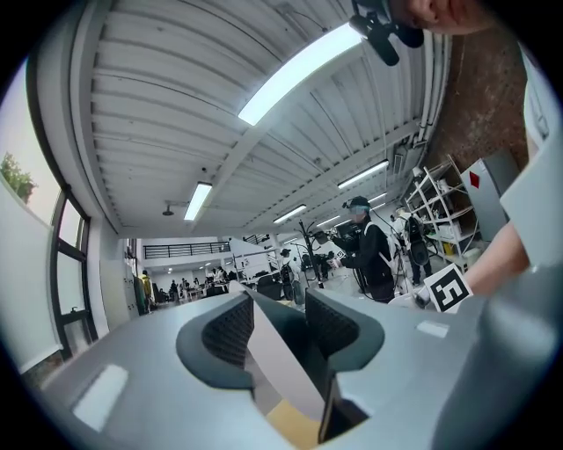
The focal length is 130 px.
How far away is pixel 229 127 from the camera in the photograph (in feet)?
4.141

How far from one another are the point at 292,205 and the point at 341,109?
2534 mm

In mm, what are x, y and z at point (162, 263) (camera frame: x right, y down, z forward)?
(-4065, 1316, 3570)

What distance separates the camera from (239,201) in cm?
298.3

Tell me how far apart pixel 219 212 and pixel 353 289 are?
3970 mm

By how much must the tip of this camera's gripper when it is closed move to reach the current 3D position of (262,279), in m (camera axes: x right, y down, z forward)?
(-0.325, 0.913, 2.146)

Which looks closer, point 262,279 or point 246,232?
point 262,279

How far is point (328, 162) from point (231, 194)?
2076 mm

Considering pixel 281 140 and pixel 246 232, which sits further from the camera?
pixel 246 232

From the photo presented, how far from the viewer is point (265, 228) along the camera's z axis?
4.244 m

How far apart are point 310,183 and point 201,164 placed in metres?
2.293

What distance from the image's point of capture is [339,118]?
1.448 m

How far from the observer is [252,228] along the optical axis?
13.425ft

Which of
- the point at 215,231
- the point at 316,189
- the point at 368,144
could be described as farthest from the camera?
the point at 215,231

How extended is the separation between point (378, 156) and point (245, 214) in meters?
3.713

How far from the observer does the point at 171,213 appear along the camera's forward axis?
1821 millimetres

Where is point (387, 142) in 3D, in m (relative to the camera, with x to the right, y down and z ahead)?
(2.038, -1.572, 1.860)

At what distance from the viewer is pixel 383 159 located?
2.590m

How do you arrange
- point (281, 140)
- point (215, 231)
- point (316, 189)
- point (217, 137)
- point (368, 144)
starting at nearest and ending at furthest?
point (217, 137) < point (281, 140) < point (368, 144) < point (316, 189) < point (215, 231)

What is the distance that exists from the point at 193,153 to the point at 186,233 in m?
2.782

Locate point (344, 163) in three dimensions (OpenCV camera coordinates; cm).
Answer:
(133.4, -128.1, 245.4)

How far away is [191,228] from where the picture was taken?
10.161 feet

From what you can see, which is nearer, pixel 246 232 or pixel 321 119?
pixel 321 119

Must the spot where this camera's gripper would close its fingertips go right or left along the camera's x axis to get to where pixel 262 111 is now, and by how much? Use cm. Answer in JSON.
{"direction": "left", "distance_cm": 15.8}

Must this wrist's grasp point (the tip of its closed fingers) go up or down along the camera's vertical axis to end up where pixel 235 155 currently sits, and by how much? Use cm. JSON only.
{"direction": "up", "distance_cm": 98.0}

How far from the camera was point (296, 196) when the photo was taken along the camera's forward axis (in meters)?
3.275

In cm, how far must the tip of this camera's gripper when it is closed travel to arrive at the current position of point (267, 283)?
228.7
